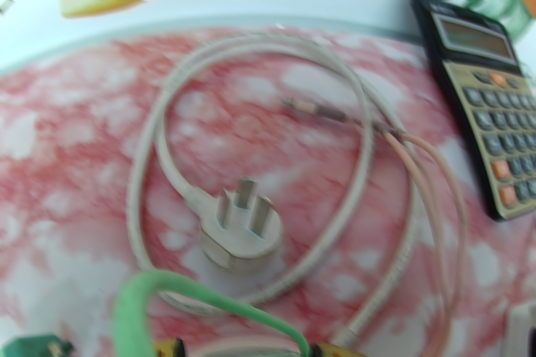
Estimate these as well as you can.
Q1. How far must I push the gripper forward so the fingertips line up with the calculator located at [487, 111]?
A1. Approx. 0.102 m.

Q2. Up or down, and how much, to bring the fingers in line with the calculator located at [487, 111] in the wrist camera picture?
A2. Up by 0.073 m.

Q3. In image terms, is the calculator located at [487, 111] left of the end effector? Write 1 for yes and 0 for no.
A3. 0

